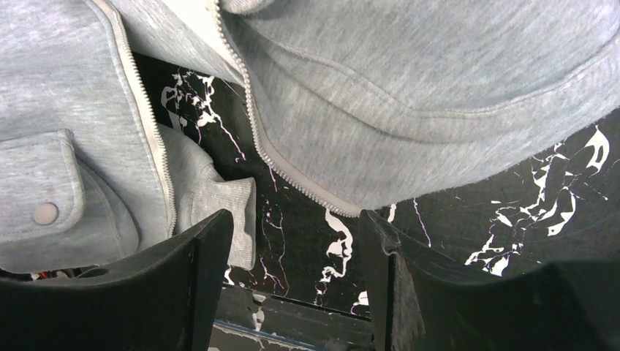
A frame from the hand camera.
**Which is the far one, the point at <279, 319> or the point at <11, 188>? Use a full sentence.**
Seen from the camera, of the point at <279, 319> and the point at <11, 188> the further one is the point at <279, 319>.

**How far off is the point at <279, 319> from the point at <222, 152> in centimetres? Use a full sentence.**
The direct distance between the point at <222, 152> and the point at <279, 319> works out to 20.5 cm.

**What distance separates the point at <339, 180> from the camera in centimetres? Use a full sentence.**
The distance from the camera to the point at <339, 180> is 18.6 cm.

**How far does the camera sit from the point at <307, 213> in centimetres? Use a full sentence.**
From where the picture was taken, the point at <307, 213> is about 28.1 cm away.

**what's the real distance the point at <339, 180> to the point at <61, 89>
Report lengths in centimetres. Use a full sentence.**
The real-world distance between the point at <339, 180> and the point at <61, 89> is approximately 18.6 cm.

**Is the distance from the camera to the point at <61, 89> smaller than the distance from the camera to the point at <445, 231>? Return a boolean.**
true

